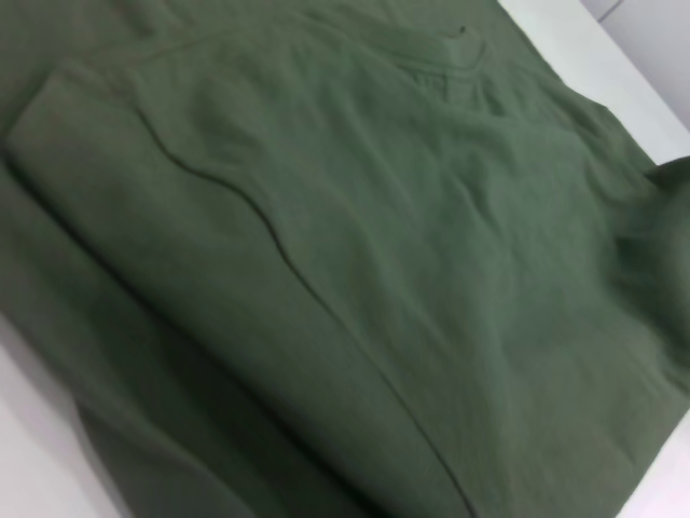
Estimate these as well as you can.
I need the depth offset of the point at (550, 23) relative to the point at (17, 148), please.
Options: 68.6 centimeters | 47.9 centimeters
47.9 centimeters
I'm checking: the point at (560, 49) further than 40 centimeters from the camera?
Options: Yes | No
Yes
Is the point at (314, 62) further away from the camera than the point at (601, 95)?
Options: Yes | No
No
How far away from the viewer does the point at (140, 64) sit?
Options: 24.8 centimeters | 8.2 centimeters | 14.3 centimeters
24.8 centimeters
